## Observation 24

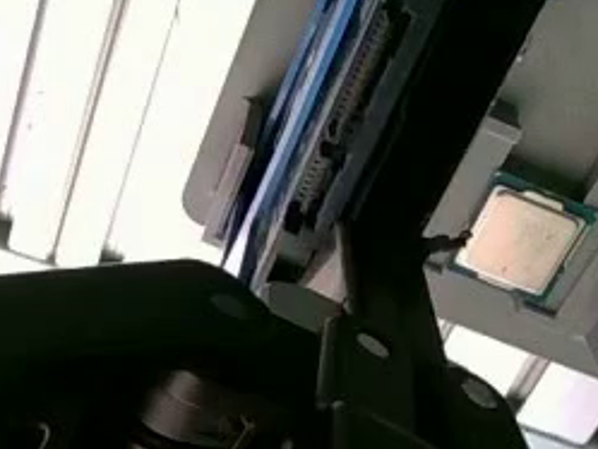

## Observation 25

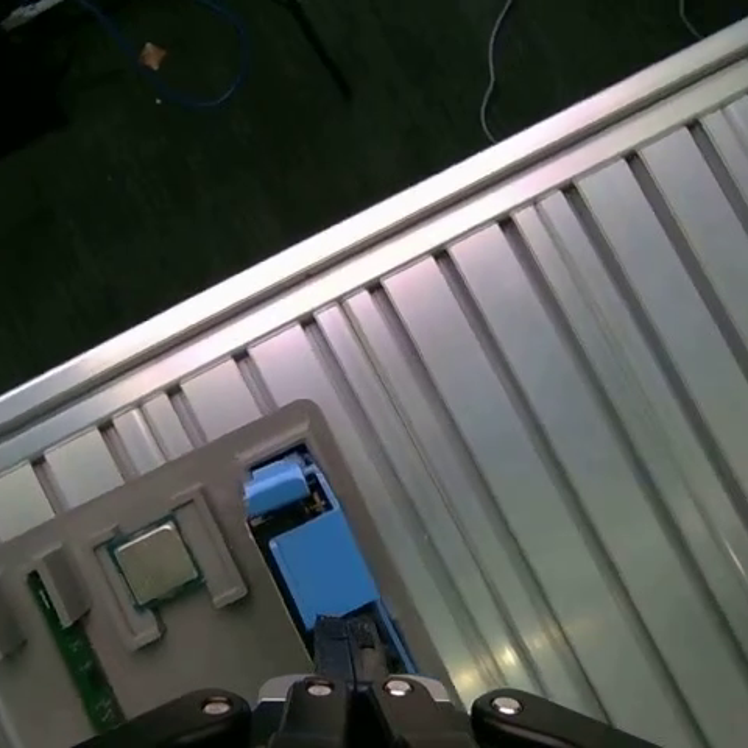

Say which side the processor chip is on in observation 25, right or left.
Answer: left
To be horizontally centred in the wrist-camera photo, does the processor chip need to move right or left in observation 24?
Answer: left
